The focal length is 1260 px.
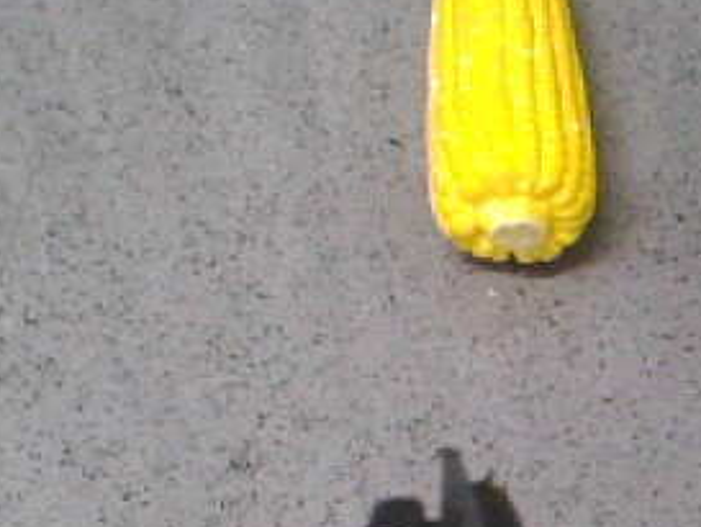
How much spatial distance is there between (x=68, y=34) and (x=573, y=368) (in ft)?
0.789

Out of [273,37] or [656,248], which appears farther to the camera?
[273,37]

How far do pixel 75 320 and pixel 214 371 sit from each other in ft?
0.161

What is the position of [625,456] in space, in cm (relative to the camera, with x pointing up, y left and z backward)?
(-5.2, -7.5, -34.1)

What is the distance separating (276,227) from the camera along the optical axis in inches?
16.13

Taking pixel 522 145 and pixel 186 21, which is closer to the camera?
pixel 522 145

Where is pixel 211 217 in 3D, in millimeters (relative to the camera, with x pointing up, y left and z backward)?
(15, 45, -415)

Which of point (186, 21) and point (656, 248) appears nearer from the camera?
point (656, 248)

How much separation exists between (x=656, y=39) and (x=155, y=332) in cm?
20.9

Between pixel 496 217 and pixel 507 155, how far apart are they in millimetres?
18

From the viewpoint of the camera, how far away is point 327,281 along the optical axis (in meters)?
0.392

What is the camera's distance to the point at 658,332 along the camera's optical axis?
14.44 inches

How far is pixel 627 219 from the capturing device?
39.7 centimetres

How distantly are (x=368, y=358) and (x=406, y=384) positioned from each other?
0.049 ft

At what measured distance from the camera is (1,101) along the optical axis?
0.460 meters

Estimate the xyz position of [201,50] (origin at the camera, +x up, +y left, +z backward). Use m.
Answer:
(0.079, 0.055, -0.472)

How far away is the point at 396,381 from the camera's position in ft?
1.197

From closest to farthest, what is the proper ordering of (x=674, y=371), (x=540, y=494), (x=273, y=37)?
1. (x=540, y=494)
2. (x=674, y=371)
3. (x=273, y=37)

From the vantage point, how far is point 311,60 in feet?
1.517

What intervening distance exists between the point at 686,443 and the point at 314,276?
124 millimetres

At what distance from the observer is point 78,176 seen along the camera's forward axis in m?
0.432

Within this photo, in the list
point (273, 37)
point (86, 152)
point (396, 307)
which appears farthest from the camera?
point (273, 37)

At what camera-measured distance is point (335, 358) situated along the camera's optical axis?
0.372 meters
